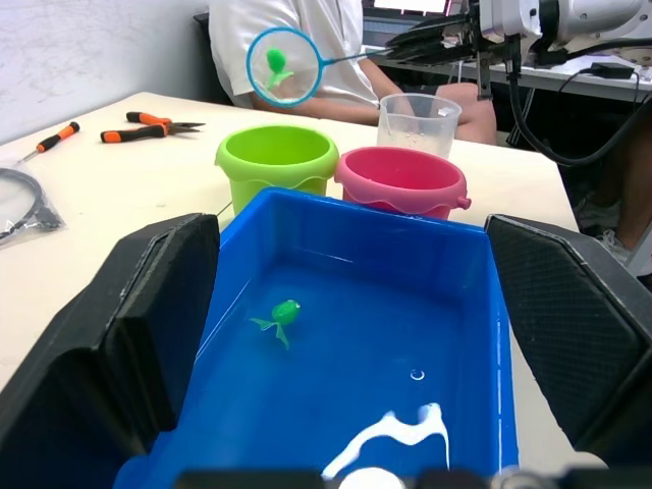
In the depth comparison of point 270,144 and point 53,39, the closer one is point 270,144.
The estimated depth of point 432,333 from the camera is 30 centimeters.
For point 295,196 versus point 72,323, closer to the camera is point 72,323.
Point 312,236 lies at roughly 34 centimeters from the camera.
